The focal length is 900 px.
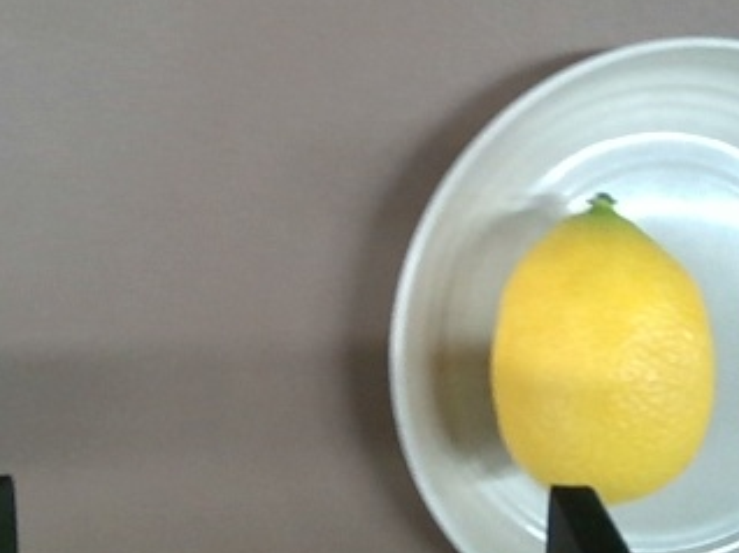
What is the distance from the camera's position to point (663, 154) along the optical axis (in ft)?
0.989

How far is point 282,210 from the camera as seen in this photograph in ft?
0.968

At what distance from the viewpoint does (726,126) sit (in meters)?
0.300

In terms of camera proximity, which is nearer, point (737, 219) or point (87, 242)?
point (87, 242)

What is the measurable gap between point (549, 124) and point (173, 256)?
0.421 feet

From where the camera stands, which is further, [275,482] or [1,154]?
[275,482]

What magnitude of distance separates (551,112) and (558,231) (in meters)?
0.039

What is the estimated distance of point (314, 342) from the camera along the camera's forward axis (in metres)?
0.303

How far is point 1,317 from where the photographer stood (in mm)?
287

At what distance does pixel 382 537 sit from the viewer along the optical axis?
12.45 inches

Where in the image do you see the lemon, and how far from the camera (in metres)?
(603, 356), 0.250 metres

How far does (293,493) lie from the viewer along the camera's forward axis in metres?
0.310

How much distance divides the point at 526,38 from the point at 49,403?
19.8 centimetres

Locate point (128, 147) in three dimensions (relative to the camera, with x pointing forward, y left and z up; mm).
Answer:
(285, 77, 42)

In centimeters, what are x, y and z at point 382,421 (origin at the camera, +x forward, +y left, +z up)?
(31.1, -0.4, -4.8)

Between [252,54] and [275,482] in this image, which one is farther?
[275,482]

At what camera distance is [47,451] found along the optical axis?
0.295m

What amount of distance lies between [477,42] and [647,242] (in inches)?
3.42
